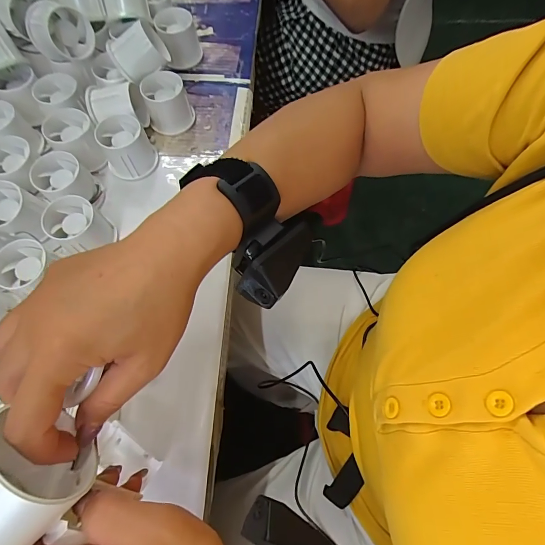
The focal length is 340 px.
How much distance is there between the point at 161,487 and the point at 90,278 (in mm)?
208

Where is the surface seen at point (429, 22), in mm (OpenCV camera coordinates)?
(315, -502, 685)

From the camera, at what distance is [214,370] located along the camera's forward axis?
0.326 m

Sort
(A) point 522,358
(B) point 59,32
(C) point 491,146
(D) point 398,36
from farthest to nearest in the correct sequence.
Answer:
(D) point 398,36
(B) point 59,32
(C) point 491,146
(A) point 522,358

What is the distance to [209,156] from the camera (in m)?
0.428

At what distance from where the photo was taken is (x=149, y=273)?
172 mm

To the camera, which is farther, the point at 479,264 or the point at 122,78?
the point at 122,78

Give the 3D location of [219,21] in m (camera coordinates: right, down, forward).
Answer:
(-0.082, -0.387, 0.525)

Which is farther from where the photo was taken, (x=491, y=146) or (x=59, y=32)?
(x=59, y=32)

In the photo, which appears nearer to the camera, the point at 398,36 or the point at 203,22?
the point at 203,22

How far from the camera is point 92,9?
0.423 m

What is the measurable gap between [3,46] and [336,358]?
0.525 metres

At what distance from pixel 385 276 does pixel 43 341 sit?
460 mm

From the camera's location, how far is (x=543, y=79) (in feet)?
0.582

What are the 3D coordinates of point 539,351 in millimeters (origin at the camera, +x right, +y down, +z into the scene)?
(125, 37, 160)

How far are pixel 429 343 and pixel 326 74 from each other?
669 mm

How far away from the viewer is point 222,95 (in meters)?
0.459

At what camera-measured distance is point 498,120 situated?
0.652 feet

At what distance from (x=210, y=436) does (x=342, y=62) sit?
71.1 centimetres

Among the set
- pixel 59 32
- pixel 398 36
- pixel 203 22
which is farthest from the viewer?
pixel 398 36

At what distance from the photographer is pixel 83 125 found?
393mm

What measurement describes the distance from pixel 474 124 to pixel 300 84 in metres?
0.584

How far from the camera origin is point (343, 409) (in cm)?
33.6
